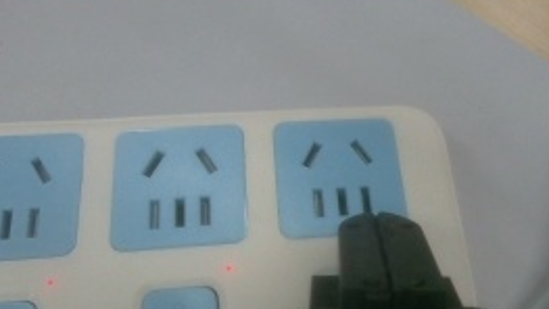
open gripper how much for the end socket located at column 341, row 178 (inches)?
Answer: Close to 1.4 inches.
